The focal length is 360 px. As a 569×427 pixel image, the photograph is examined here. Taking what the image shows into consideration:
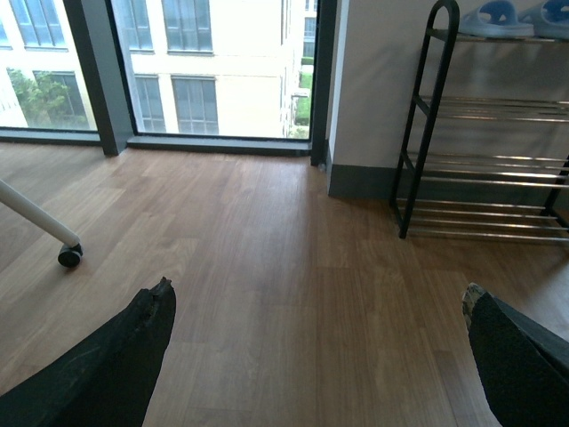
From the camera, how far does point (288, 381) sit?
2.057 feet

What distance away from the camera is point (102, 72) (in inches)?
54.58

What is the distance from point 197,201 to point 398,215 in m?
0.630

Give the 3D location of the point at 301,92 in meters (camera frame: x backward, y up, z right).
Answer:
(-1.504, 0.534, 0.077)

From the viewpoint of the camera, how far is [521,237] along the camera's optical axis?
964 mm

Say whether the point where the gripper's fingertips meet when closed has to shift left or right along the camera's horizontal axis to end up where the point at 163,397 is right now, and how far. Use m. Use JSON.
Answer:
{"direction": "left", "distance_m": 0.214}

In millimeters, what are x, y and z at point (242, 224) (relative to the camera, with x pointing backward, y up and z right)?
(-1039, -19, -121)

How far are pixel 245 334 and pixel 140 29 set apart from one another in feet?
4.444

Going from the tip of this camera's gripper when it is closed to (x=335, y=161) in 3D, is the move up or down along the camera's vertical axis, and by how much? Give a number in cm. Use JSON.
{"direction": "up", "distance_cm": 20.1}

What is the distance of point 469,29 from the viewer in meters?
0.739

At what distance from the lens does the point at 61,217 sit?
1.075m

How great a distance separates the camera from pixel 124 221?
1.055 meters

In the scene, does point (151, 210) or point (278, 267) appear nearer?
point (278, 267)

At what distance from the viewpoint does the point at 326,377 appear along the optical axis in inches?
24.89

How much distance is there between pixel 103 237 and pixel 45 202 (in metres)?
0.345

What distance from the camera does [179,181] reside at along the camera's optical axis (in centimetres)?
127.7

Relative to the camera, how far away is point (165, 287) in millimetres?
94

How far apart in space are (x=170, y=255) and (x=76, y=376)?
0.894 meters

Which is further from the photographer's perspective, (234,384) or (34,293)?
(34,293)

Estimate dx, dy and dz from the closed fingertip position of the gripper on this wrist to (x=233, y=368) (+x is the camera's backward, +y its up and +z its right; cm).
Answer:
(-54.5, -25.4, -10.1)

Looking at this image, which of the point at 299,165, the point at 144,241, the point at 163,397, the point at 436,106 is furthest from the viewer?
the point at 299,165

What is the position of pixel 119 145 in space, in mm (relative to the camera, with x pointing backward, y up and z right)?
(-1526, 314, -710)

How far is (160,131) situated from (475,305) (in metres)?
1.747

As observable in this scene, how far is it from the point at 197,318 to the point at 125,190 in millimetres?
676

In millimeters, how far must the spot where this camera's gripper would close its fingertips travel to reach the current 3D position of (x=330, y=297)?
714

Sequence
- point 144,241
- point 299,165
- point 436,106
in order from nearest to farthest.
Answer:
point 436,106
point 144,241
point 299,165
